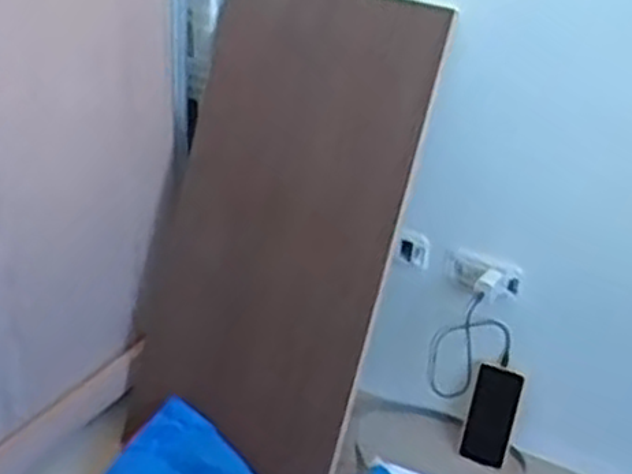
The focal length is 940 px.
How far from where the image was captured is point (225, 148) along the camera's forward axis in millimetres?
1378

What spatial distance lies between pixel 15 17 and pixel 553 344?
842 mm

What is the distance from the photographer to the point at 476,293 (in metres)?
1.31

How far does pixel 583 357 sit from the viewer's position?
4.458ft

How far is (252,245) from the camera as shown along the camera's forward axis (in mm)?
1416

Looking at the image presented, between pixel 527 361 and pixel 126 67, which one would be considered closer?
pixel 126 67

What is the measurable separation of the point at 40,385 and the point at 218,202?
0.35 m

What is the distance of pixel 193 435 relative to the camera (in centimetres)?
135.1

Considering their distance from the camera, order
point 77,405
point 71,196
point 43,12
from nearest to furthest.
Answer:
point 43,12
point 71,196
point 77,405

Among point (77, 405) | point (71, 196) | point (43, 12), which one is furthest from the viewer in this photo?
point (77, 405)

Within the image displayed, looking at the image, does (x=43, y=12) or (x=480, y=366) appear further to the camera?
(x=480, y=366)

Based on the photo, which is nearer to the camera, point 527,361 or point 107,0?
point 107,0

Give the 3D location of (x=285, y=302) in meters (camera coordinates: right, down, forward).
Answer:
(-0.046, 0.099, 1.435)

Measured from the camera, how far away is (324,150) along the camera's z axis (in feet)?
4.40

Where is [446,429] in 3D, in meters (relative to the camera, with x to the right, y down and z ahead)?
(0.204, 0.302, 1.462)

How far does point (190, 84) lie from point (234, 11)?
13.6cm

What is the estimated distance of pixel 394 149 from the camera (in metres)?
1.30

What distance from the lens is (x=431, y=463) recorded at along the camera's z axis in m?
1.47

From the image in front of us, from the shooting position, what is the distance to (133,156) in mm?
1326

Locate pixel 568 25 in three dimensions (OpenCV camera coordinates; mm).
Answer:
(256, -215, 946)

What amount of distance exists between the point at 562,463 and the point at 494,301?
0.29 m

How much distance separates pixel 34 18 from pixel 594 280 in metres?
0.79

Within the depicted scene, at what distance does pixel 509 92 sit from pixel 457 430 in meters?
0.58
